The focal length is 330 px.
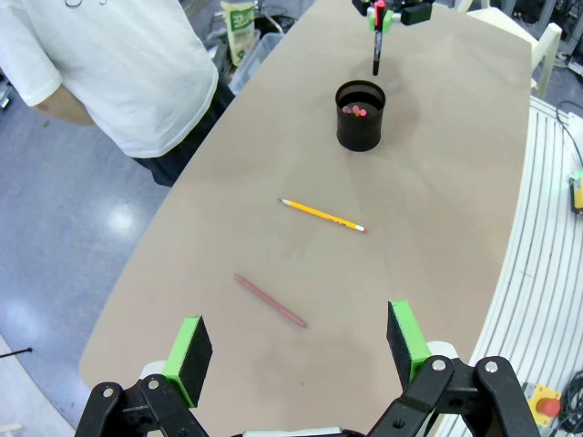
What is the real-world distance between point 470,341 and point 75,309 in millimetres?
1944

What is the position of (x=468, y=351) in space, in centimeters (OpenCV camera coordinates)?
(26.9, 19.6, 43.5)

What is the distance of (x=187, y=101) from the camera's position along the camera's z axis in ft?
2.492

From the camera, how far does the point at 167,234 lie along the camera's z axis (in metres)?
0.578

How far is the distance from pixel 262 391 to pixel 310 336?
0.372 ft

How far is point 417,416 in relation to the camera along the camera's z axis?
0.073 m

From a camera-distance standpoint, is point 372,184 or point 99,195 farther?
point 99,195

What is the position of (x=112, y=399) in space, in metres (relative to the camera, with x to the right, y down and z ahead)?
(-0.056, 0.054, 0.082)

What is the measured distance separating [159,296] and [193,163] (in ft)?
0.866

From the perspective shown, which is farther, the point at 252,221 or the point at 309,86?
the point at 309,86

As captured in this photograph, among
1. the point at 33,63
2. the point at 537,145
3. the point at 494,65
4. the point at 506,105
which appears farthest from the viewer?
the point at 537,145

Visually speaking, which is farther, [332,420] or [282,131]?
[282,131]

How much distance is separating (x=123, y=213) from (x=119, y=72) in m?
1.357

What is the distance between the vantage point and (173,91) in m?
0.708

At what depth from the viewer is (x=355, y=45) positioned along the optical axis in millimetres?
684

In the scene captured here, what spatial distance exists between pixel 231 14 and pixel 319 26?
1.247 metres

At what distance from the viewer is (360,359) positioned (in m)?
0.459

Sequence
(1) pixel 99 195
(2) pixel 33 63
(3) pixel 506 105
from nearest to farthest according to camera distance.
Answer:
(2) pixel 33 63, (3) pixel 506 105, (1) pixel 99 195

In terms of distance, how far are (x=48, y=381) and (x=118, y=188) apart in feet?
4.265

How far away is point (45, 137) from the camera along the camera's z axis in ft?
7.045

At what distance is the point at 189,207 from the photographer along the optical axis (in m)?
0.591

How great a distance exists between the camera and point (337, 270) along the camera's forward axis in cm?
51.3

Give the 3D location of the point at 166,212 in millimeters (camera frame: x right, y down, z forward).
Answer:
(-242, -24, 595)
